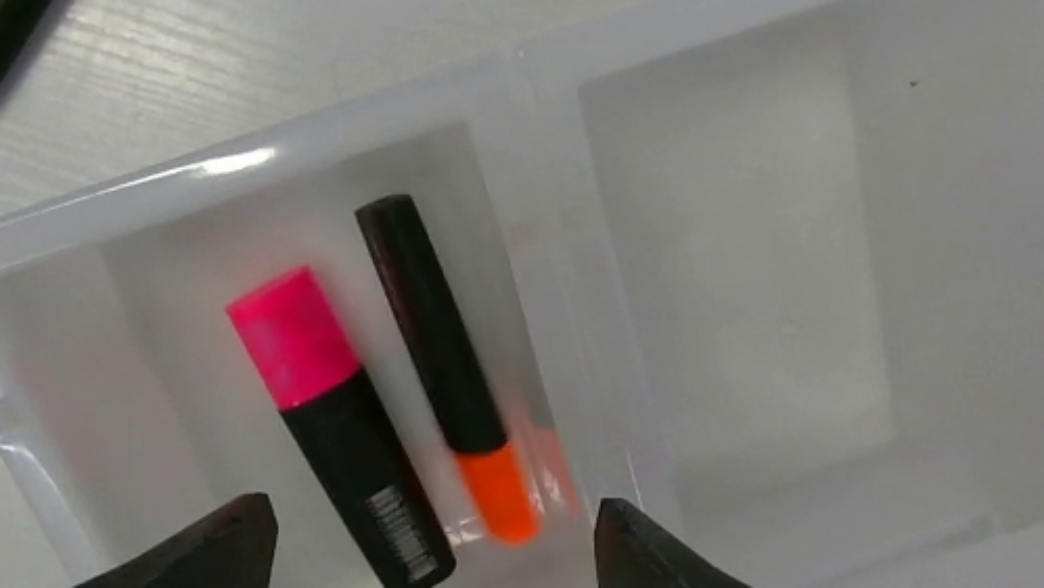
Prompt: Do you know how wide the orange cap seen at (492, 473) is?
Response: 0.017 metres

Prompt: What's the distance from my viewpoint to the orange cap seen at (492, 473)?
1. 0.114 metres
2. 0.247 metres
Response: 2.

